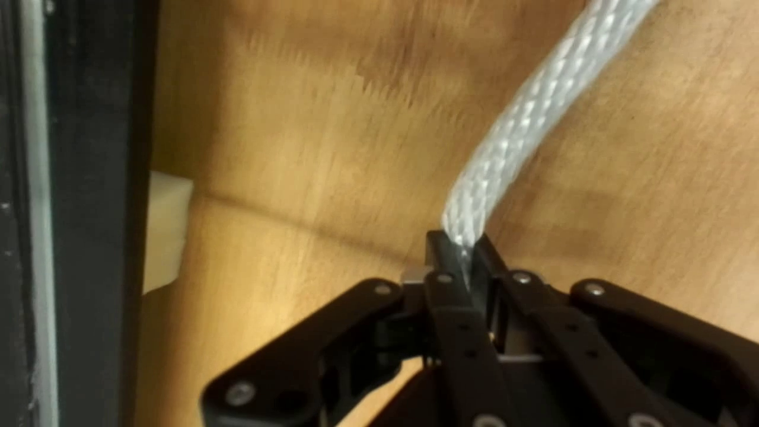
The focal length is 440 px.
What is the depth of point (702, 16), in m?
0.144
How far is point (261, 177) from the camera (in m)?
0.190
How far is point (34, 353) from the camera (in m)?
0.176
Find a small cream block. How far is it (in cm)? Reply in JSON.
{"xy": [165, 233], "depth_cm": 19.0}
